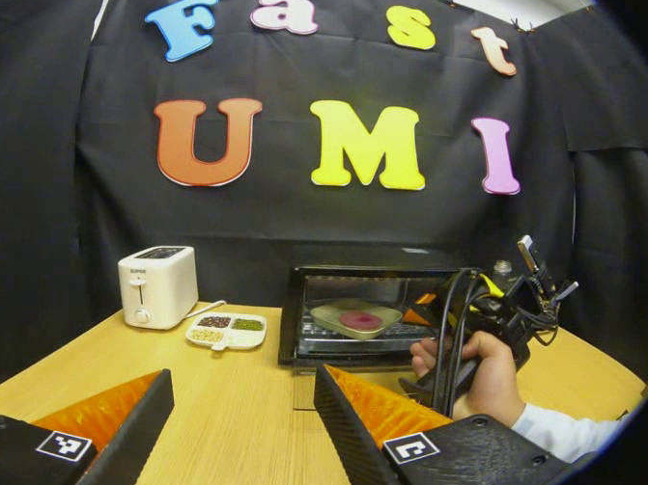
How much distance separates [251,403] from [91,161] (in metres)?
0.790

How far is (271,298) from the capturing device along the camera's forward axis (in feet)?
2.699

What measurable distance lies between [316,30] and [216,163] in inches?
23.76

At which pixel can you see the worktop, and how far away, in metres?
(235,457), 0.246 metres

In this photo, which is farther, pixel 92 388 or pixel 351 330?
pixel 351 330

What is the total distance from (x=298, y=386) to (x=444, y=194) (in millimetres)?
728

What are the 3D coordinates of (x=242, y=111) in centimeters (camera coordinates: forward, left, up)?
(76.6, 20.7, 41.7)

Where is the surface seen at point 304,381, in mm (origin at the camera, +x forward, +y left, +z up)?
(431, 19, -241)

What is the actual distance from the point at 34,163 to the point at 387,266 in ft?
2.745

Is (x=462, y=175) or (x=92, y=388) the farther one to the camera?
(x=462, y=175)

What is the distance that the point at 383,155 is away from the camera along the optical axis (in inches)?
33.49

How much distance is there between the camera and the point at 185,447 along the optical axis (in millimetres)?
243

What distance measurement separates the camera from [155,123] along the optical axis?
0.713 metres

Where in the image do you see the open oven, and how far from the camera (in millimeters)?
(371, 314), 567 millimeters

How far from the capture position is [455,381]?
9.64 inches

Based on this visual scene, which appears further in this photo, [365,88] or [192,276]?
[365,88]

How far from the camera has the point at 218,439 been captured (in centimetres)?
27.2

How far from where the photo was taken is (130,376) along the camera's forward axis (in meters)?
0.351

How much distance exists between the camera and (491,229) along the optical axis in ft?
2.954
